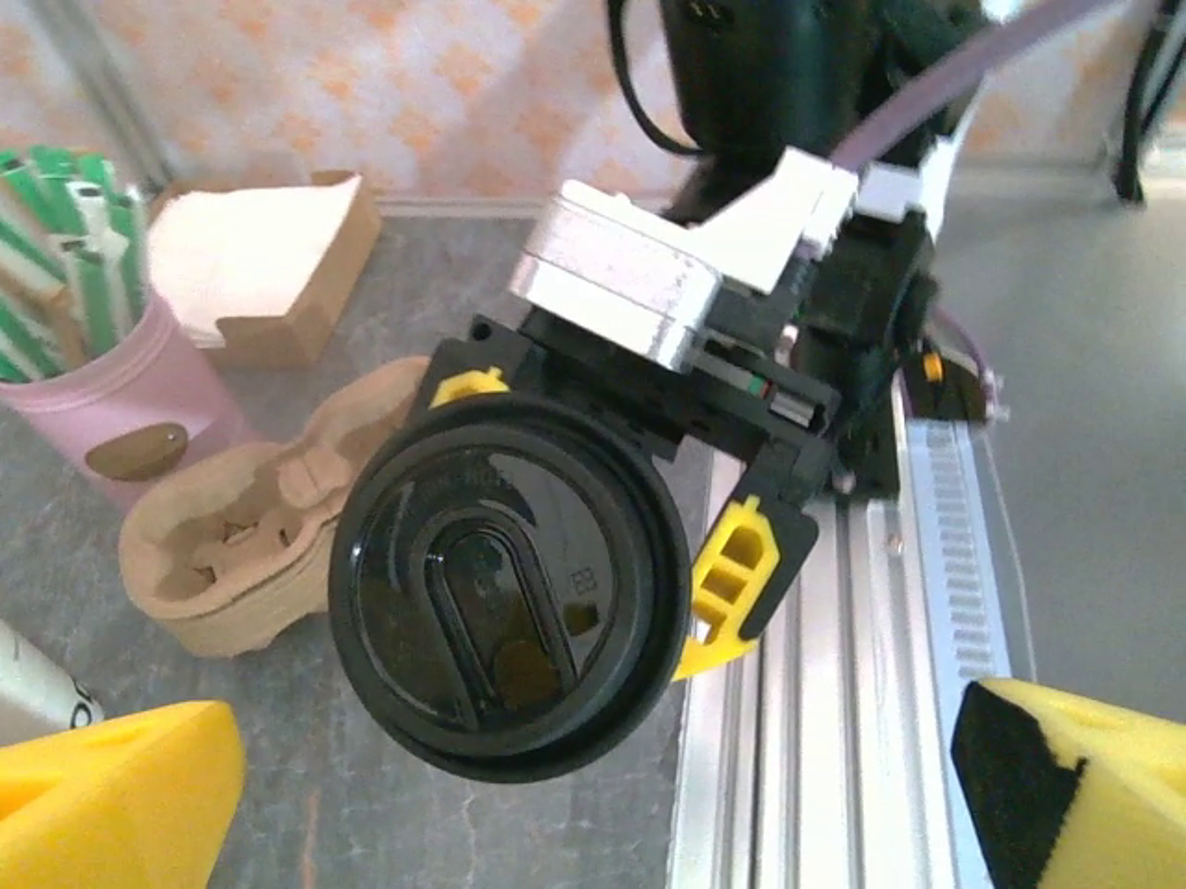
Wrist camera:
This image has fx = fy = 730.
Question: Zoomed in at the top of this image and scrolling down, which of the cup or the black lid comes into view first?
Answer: The cup.

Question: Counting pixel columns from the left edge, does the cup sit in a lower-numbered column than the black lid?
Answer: Yes.

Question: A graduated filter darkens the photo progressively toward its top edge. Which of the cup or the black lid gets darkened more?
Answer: The cup.

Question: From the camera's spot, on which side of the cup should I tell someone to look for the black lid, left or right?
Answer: Right.

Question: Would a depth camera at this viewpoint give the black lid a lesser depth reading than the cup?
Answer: Yes.

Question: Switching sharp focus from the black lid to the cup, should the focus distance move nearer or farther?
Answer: Farther.

